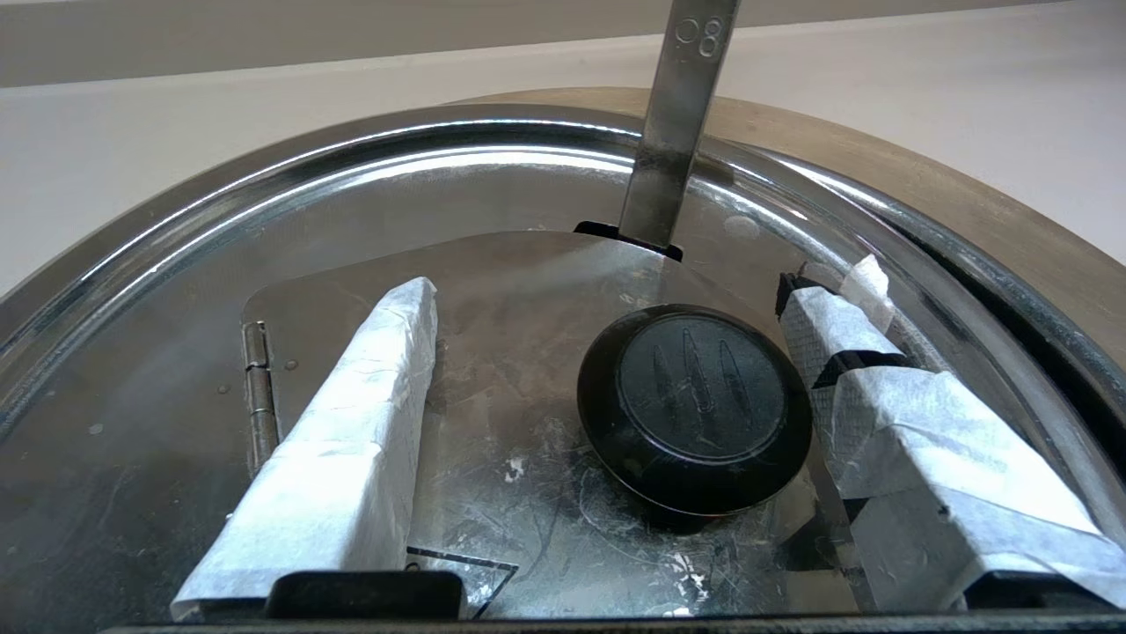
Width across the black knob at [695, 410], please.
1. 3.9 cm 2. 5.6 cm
1
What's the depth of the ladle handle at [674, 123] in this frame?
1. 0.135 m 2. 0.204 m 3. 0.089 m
1
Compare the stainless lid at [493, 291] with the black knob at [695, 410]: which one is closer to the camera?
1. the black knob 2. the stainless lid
1
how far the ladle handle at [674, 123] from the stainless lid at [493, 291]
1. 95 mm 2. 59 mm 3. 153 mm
2
